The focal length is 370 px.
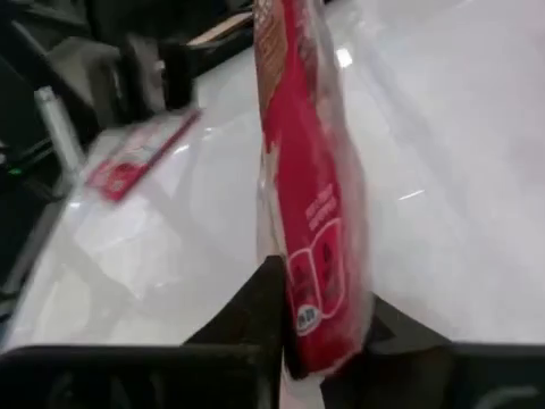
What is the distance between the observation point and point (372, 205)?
24.9 cm

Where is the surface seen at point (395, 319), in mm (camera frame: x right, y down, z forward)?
(22, 21, 67)

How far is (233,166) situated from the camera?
1.158ft

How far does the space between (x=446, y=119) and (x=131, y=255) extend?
0.942 feet

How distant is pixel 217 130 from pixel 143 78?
0.23 m

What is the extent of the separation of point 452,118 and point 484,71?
2.07 inches

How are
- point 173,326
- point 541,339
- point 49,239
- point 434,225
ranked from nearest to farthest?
point 541,339
point 434,225
point 173,326
point 49,239

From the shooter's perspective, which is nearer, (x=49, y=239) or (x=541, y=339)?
(x=541, y=339)

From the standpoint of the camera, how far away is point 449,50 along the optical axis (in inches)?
12.45

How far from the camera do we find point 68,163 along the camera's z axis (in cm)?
53.3

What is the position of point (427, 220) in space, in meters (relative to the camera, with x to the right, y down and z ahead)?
(0.092, 0.010, 0.223)

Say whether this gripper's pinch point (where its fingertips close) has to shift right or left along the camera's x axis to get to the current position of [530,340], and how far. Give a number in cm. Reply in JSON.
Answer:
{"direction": "right", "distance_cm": 10.7}

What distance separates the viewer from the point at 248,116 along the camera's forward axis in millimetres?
403

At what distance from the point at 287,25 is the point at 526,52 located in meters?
0.27

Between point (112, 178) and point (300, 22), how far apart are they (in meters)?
0.40

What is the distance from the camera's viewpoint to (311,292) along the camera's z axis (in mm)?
70

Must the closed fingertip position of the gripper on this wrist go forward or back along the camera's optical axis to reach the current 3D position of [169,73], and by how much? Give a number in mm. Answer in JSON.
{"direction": "forward", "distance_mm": 85}

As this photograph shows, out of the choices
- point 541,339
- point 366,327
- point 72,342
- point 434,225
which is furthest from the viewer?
point 72,342

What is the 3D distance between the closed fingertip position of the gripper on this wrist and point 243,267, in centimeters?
16.0

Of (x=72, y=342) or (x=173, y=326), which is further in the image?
(x=72, y=342)

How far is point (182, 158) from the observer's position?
0.41 metres

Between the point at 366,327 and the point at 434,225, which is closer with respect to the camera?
the point at 366,327

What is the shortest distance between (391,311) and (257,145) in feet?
0.98

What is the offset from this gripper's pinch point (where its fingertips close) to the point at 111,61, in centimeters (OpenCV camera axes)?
(-8.4, -8.9, 6.6)

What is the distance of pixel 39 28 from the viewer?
489mm

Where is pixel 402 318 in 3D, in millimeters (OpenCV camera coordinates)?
(23, 21, 67)

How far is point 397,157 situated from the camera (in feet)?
0.87
